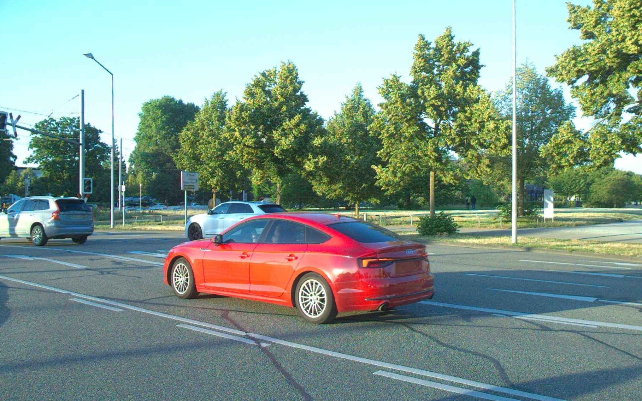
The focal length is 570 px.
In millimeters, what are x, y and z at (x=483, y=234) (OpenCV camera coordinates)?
(7784, 1559, 27320)

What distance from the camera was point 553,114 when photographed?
3055cm

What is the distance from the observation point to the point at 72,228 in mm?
20382

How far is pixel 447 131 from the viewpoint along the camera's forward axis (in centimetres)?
2545

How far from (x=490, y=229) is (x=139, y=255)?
1975 centimetres

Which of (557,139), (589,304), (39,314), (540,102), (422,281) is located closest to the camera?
(422,281)

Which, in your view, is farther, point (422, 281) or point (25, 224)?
point (25, 224)

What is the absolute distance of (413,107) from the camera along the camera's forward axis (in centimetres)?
2580

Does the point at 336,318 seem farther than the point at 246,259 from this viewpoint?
No

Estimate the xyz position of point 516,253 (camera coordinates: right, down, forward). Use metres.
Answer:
(6.46, 1.68, 18.90)

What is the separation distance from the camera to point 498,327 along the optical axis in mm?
7294

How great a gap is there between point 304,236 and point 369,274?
4.56 feet

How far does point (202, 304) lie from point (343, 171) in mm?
24952

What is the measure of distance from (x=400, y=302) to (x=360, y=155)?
32167 mm

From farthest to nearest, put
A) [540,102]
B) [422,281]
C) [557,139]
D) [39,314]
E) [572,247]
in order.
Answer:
1. [540,102]
2. [557,139]
3. [572,247]
4. [39,314]
5. [422,281]

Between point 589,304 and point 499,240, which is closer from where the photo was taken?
point 589,304

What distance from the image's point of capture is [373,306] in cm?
684

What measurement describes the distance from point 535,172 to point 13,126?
2950cm

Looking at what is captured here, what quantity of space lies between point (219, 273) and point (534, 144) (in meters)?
25.1

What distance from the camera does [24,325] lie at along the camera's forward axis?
6.98 meters

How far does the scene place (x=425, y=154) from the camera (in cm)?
2551

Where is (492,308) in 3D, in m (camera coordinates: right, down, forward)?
(2.63, 1.58, 8.74)

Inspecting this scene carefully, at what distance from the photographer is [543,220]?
33.5 m
